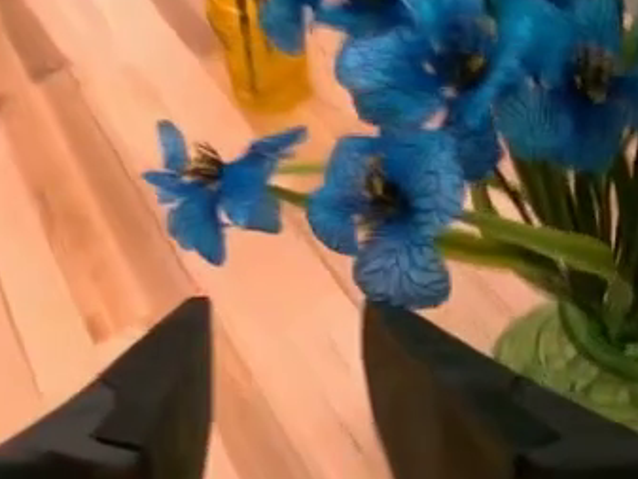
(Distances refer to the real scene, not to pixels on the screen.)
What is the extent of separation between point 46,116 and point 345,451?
14.27 inches

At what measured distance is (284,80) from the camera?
44.6 centimetres

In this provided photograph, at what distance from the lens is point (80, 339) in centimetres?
39.5

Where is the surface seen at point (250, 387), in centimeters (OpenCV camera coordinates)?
(-4.2, 9.0, 37.2)

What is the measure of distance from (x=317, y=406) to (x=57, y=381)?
0.308 meters

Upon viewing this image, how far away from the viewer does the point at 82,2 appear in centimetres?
55.4

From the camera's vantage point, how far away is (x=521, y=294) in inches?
15.13

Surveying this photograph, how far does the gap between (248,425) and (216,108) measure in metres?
0.246

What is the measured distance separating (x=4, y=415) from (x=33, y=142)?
47.8cm

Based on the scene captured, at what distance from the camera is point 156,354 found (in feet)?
0.290

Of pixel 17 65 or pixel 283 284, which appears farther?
pixel 17 65

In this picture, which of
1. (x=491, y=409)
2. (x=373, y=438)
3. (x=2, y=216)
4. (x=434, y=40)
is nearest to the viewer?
(x=491, y=409)

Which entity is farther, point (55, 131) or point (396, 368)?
point (55, 131)

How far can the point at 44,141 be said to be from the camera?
1.572 feet

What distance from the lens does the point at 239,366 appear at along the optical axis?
378 millimetres

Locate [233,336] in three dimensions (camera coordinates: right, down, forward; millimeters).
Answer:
(-55, 61, 387)

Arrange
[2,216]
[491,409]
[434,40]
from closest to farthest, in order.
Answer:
[491,409] → [434,40] → [2,216]

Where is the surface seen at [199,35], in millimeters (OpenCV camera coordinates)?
(-104, -178, 516)

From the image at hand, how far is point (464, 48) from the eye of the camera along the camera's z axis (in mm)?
121

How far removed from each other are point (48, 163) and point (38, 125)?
0.144 feet

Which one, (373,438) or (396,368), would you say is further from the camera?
(373,438)

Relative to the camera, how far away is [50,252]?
0.429 m
